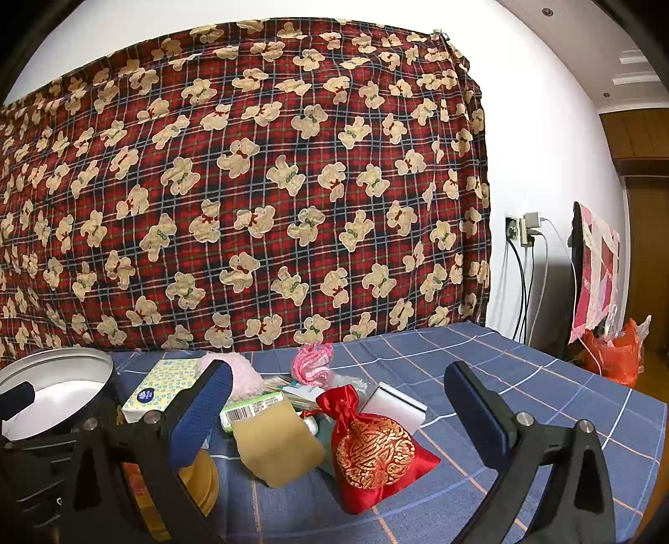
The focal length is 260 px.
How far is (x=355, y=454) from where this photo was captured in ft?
0.56

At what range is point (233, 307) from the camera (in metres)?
0.45

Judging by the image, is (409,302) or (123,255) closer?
(123,255)

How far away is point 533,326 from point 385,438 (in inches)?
33.07

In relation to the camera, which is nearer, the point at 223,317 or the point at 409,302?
the point at 223,317

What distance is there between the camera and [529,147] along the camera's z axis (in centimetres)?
65.9

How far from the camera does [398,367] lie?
40.5 centimetres

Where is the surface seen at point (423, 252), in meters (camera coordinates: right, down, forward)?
(0.197, -0.082, 0.563)

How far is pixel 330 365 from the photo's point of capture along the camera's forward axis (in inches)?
16.60

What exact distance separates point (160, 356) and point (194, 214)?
27.2 centimetres

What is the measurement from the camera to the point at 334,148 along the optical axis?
1.503 feet

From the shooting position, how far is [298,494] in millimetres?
161

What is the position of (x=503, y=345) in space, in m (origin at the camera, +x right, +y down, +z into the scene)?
(0.347, 0.118, 0.449)

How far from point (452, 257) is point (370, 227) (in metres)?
0.23

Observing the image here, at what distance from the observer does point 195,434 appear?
2.74 inches

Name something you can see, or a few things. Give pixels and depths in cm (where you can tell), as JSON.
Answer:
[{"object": "white block", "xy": [394, 406], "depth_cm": 20.6}, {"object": "patterned board", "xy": [593, 267]}, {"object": "orange bag", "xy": [615, 355]}, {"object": "yellow sponge", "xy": [275, 444], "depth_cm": 16.3}]

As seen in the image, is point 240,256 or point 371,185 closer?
point 240,256

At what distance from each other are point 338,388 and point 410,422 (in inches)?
2.88
